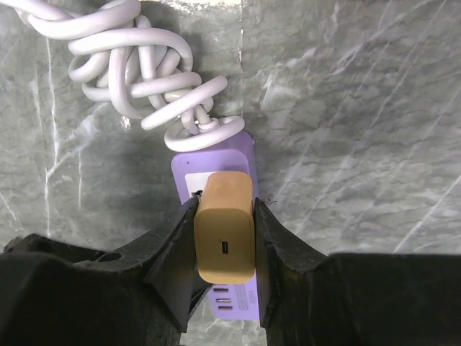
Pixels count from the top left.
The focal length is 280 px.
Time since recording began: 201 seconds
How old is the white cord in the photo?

The photo doesn't show how old the cord is, so I can't tell.

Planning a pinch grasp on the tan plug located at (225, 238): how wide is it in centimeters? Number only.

2.8

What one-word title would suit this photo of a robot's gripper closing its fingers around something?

Grasp

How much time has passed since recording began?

201 seconds have passed since recording began.

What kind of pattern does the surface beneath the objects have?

It has a marbled pattern with pale veins.

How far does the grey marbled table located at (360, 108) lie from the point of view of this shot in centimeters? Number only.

17.8

